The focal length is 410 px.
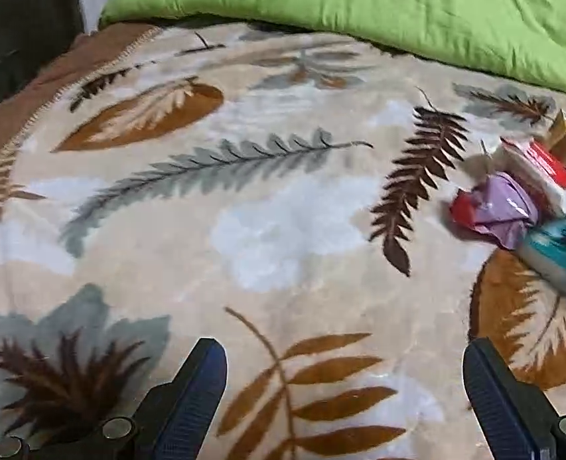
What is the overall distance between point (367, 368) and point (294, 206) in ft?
0.42

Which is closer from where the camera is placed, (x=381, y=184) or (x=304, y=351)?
(x=304, y=351)

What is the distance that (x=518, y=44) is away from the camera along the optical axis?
1.529 ft

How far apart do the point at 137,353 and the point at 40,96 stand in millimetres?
408

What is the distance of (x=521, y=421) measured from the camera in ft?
0.22

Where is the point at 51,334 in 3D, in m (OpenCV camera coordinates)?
(-0.138, 0.059, 0.207)

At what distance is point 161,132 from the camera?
36.0 cm

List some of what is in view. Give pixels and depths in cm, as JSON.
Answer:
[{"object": "leaf-patterned blanket", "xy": [282, 221], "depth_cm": 27.2}]

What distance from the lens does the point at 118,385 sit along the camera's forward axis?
0.622ft

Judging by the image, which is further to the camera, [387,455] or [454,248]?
[454,248]

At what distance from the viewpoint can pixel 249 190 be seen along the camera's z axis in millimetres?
298

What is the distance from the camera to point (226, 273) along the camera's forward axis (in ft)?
0.79

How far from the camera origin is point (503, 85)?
47.1 centimetres

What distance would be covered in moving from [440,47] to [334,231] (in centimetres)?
38.6

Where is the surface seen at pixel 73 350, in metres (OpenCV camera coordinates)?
(-0.121, 0.066, 0.202)

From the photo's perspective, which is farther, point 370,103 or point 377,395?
point 370,103

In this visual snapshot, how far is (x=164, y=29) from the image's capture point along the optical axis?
56.5cm

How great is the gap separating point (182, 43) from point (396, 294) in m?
0.48
